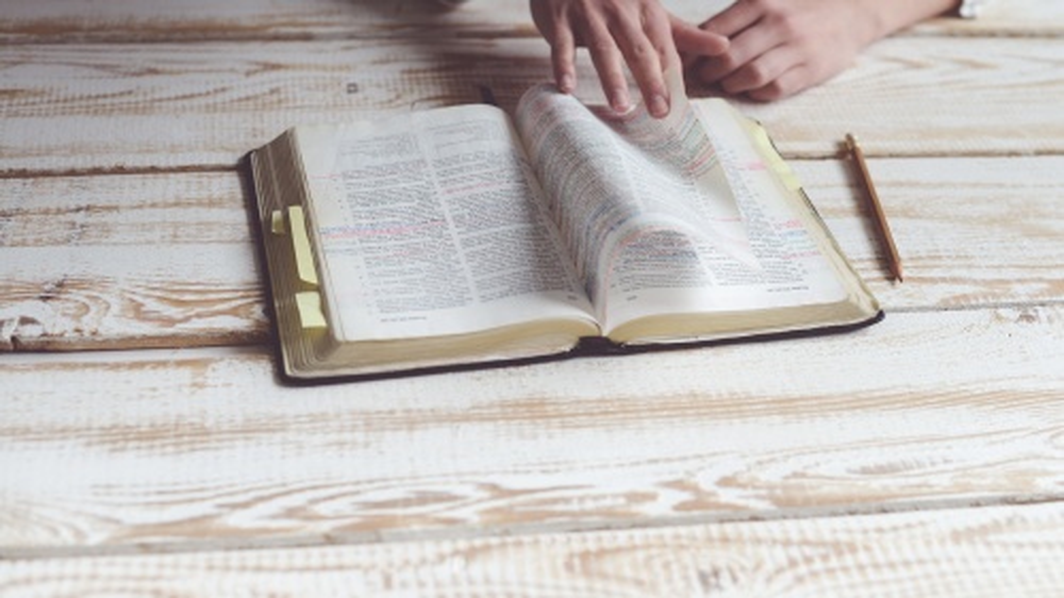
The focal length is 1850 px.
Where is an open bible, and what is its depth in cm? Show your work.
Location: (537, 235)
Endpoints: (264, 239), (826, 235)
Span in the image = √((826 − 264)² + (239 − 235)²) = 562 px
Physical span ≈ 30.6 cm
Distance = focal length × physical span / span in the image = 1850 × 30.6 / 562 = 100.7 cm
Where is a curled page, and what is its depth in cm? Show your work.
Location: (633, 194)
Endpoints: (528, 92), (711, 281)
Span in the image = √((711 − 528)² + (281 − 92)²) = 263 px
Physical span ≈ 14.4 cm
Distance = focal length × physical span / span in the image = 1850 × 14.4 / 263 = 101.3 cm
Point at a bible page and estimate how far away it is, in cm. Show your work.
Location: (433, 228)
Endpoints: (298, 150), (590, 307)
Span in the image = √((590 − 298)² + (307 − 150)²) = 332 px
Physical span ≈ 18.2 cm
Distance = focal length × physical span / span in the image = 1850 × 18.2 / 332 = 101.4 cm
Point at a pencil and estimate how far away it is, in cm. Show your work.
Location: (877, 211)
Endpoints: (850, 135), (901, 279)
Span in the image = √((901 − 850)² + (279 − 135)²) = 153 px
Physical span ≈ 8.7 cm
Distance = focal length × physical span / span in the image = 1850 × 8.7 / 153 = 105.2 cm
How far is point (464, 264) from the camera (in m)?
0.996
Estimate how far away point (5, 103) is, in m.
1.130
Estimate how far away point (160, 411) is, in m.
0.932
